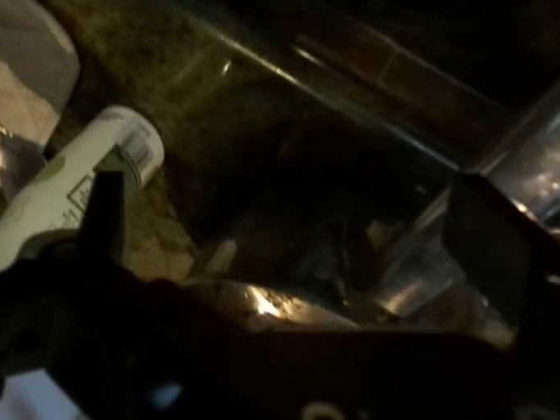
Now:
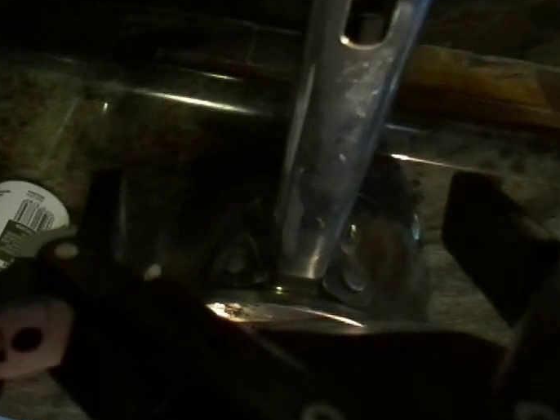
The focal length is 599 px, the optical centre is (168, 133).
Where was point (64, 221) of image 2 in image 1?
[159, 164]
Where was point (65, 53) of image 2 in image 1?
[232, 15]
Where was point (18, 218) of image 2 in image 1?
[124, 145]
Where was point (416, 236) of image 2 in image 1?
[485, 307]
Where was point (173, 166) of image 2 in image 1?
[283, 154]
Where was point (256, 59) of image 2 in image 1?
[387, 80]
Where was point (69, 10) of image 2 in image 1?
out of view
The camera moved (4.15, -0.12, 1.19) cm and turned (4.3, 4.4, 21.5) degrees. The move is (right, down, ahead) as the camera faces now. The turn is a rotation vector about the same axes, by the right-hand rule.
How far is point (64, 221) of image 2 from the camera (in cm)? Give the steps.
Match in image 1: (159, 164)
Lens distortion: small
With the camera's turn undone = (159, 164) rotated by (-4.3, -4.4, -21.5) degrees = (134, 218)
Parallax in x = 134 - 64 = 70 px
Pixels from centre = 134 - 168 = -34 px
Depth = (focal length * move right - pixels from centre * move ahead) / parallax = (599 * 4.15 - (-34) * 1.19) / 70 = (2485.85 - (-40.46)) / 70 = 2526.31 / 70 = 36.1 cm
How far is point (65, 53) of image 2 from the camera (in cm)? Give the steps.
Match in image 1: (232, 15)
Lens distortion: small
With the camera's turn undone = (232, 15) rotated by (-4.3, -4.4, -21.5) degrees = (148, 54)
Parallax in x = 148 - 65 = 83 px
Pixels from centre = 148 - 168 = -20 px
Depth = (focal length * move right - pixels from centre * move ahead) / parallax = (599 * 4.15 - (-20) * 1.19) / 83 = (2485.85 - (-23.8)) / 83 = 2509.65 / 83 = 30.2 cm
